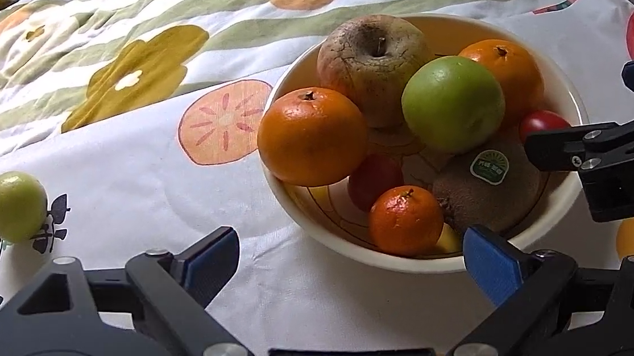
1. If this photo were rotated 90 degrees clockwise, would the orange at (312, 133) be above or below the green apple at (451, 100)?
Above
2. Which direction, right or left, would you tug the green apple to get it nearer the middle of the image?
Left
